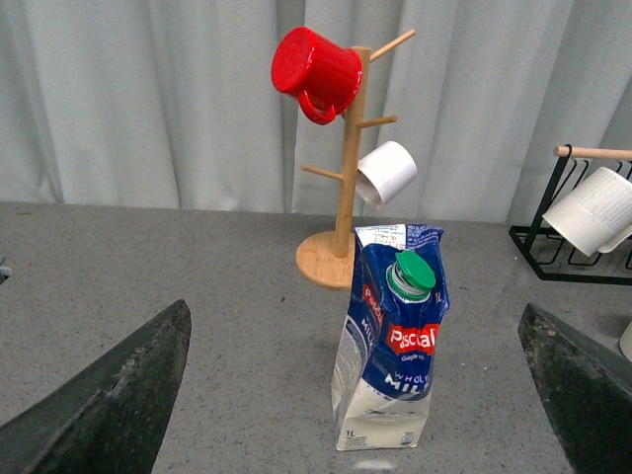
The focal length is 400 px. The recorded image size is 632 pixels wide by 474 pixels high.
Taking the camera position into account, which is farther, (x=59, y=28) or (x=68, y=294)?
(x=59, y=28)

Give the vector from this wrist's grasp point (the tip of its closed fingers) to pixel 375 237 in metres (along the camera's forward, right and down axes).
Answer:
(0.177, 0.032, -0.022)

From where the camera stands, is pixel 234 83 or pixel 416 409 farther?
pixel 234 83

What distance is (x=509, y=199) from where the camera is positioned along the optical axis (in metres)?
0.696

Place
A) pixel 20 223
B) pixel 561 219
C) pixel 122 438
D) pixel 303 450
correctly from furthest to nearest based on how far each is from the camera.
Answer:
pixel 20 223 > pixel 561 219 > pixel 303 450 > pixel 122 438

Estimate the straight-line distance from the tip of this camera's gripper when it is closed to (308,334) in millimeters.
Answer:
375

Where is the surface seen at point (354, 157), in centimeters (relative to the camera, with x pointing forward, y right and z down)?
(48.3, 4.7, -10.5)

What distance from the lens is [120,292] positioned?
504 mm

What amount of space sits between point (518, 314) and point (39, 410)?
0.556 m

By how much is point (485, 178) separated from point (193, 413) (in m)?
0.568

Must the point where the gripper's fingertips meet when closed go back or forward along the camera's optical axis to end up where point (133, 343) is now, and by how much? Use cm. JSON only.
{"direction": "back", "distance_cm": 2.2}

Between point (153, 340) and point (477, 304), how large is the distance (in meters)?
0.516

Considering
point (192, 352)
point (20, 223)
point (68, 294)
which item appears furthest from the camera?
point (20, 223)

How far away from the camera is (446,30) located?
0.535 meters

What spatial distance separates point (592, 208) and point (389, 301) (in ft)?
1.345

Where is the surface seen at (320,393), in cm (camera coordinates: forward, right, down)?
(40.0, 0.5, 15.3)

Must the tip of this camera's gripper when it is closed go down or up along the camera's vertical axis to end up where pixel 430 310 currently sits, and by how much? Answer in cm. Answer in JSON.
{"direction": "down", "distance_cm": 2.6}

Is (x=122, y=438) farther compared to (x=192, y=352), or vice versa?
(x=192, y=352)

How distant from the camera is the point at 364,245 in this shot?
0.277 meters

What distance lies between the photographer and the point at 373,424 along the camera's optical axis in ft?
1.065

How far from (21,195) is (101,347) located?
417mm

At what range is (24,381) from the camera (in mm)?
390

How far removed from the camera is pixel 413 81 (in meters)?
0.567

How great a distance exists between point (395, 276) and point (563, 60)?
542 millimetres

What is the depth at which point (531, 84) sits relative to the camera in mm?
583

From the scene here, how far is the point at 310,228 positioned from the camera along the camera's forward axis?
658mm

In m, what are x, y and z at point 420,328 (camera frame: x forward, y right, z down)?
(0.257, 0.068, 0.055)
